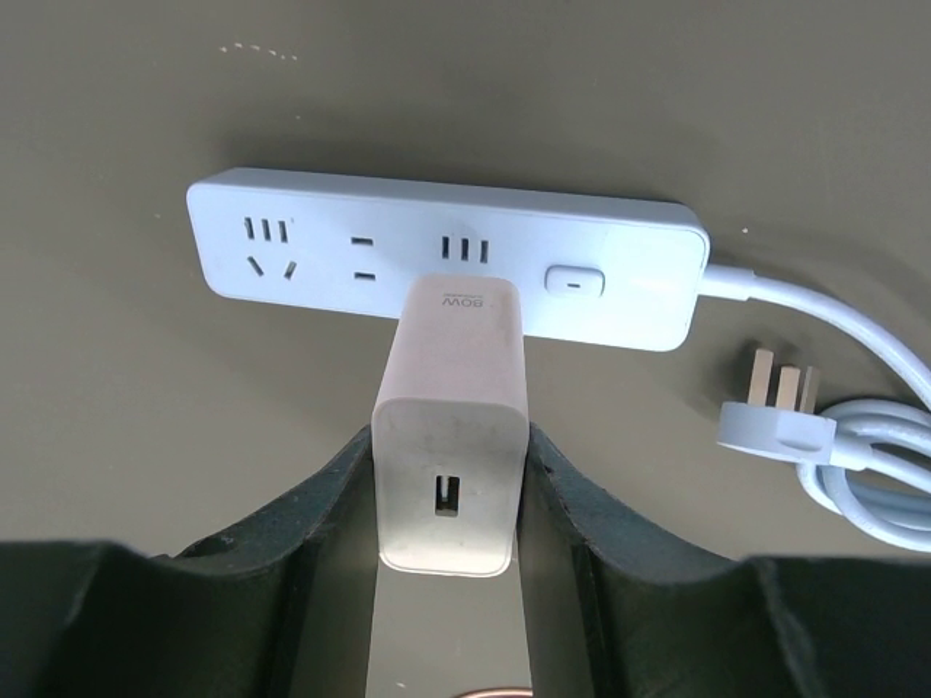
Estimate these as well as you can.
Q: Would the white charger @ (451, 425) be narrow enough for fingers opened to 2 in?
A: yes
Q: If the robot picked up the white charger and set it down at the white power strip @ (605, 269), would the object move farther from the camera or closer to the camera?
A: farther
Q: Image question: is the white power strip up or down from the white charger?
A: up
Q: Pretend the robot grabs the white charger and brings it to the white power strip. Does the gripper carry it left or right in the frame?
A: right
